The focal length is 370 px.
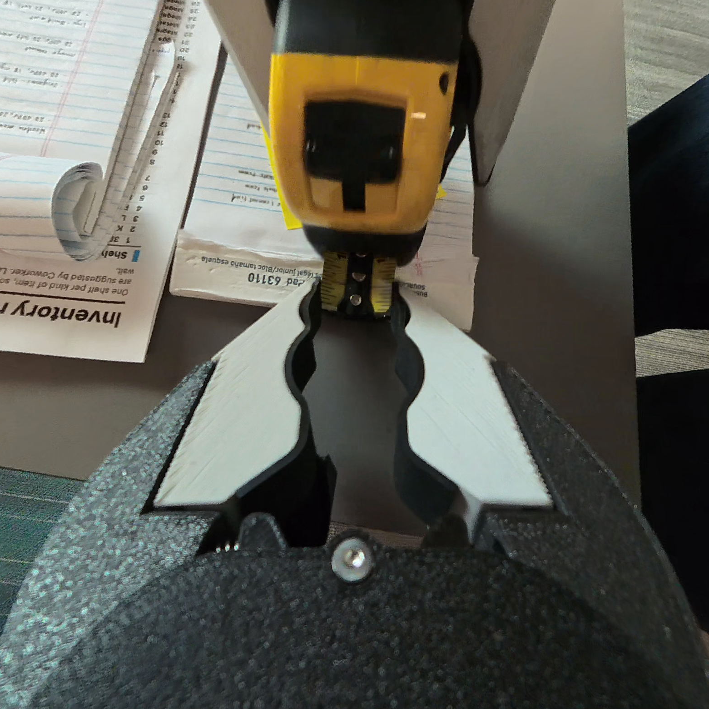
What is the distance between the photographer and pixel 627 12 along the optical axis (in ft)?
3.998

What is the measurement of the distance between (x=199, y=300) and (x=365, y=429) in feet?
0.283

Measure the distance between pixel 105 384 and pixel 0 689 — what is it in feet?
0.368

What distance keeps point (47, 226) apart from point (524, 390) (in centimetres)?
15.9

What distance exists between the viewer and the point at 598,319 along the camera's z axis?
0.169 metres

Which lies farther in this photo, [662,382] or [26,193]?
[662,382]

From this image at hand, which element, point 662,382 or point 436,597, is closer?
point 436,597

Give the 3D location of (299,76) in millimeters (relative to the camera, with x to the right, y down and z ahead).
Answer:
(-13, -68, 83)

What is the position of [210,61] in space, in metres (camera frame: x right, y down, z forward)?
(-0.072, -0.146, 0.169)

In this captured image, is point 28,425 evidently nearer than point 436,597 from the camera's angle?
No

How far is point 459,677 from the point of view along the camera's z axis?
4.5 cm

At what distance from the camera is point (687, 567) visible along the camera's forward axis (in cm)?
26.1

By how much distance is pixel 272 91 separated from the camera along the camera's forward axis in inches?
3.42

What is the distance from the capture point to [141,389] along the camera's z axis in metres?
0.143

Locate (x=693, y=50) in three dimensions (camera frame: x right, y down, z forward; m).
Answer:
(1.228, -1.108, 1.216)

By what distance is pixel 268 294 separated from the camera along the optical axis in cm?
15.1

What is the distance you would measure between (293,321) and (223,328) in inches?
2.17

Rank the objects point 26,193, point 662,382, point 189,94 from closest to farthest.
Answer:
point 26,193 → point 189,94 → point 662,382

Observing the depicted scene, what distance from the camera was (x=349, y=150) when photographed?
0.089 metres

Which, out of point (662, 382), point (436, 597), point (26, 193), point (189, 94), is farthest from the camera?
point (662, 382)

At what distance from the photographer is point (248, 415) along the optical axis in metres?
0.081

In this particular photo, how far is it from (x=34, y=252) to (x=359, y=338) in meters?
0.124

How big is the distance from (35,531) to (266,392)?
0.998 metres
